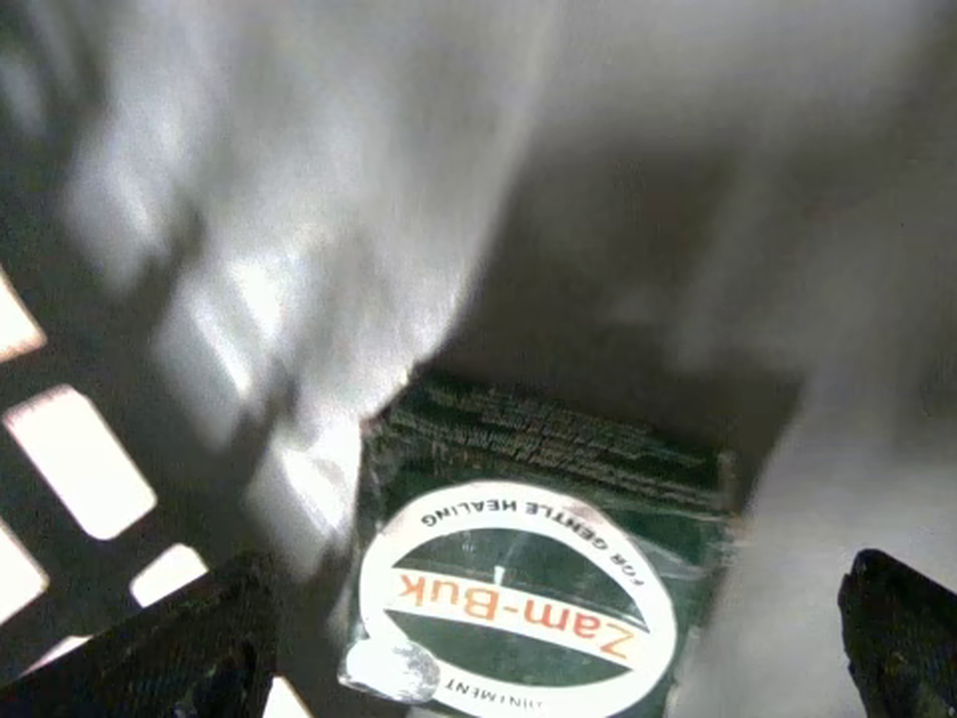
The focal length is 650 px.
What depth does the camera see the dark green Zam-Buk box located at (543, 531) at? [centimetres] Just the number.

10.7

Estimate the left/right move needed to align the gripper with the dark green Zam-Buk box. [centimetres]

left 0.1

